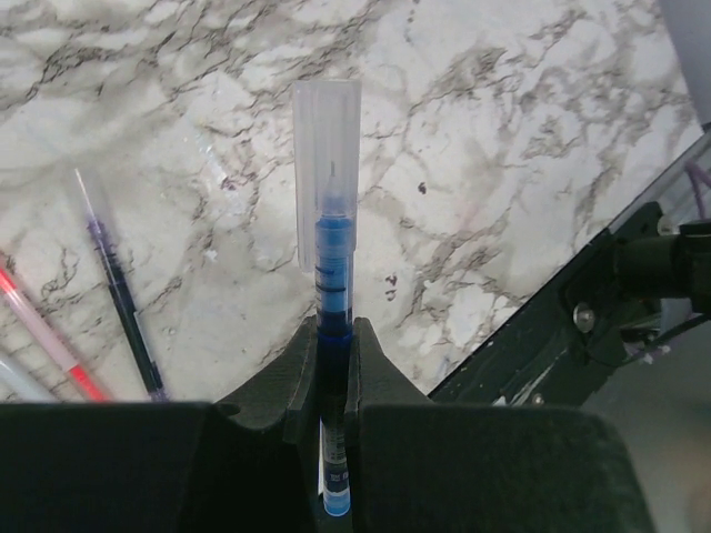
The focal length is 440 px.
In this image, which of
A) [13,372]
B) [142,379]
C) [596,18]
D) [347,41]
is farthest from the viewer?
[596,18]

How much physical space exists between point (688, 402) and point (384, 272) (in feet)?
1.480

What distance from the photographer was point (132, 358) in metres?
0.247

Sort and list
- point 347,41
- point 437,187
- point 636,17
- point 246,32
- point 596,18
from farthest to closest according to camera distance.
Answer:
point 636,17
point 596,18
point 437,187
point 347,41
point 246,32

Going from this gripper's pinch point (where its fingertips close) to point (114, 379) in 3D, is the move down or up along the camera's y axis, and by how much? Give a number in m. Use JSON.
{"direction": "down", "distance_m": 0.041}

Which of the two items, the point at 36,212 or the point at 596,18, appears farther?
the point at 596,18

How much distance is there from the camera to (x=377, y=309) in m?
0.324

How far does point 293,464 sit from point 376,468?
0.039 meters

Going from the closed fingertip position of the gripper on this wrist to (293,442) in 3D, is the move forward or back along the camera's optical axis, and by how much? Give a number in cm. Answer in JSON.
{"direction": "back", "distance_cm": 8.5}

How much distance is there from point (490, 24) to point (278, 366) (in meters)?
0.409

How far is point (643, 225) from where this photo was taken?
1.581 feet

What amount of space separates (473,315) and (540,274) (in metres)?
0.092

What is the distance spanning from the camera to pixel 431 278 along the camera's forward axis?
13.73 inches

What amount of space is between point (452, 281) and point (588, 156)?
0.228 m

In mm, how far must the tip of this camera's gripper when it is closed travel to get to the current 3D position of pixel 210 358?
149

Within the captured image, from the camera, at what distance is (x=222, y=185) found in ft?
0.901

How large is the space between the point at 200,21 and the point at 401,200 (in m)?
0.181

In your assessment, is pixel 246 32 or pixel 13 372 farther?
pixel 246 32

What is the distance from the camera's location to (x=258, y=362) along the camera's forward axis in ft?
0.920

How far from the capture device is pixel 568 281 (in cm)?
42.5

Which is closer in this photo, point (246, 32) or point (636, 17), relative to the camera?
point (246, 32)

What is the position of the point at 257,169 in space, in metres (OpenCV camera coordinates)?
(-0.067, -0.067, 0.286)

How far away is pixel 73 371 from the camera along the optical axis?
0.229 meters

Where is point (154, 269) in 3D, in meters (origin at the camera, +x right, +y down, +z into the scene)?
(-0.120, -0.002, 0.254)

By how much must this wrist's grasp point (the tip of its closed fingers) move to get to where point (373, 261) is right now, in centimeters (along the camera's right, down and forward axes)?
(1.8, -2.7, 17.5)

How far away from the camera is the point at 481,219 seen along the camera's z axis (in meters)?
0.377

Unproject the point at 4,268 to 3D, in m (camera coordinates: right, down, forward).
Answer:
(-0.182, -0.002, 0.221)
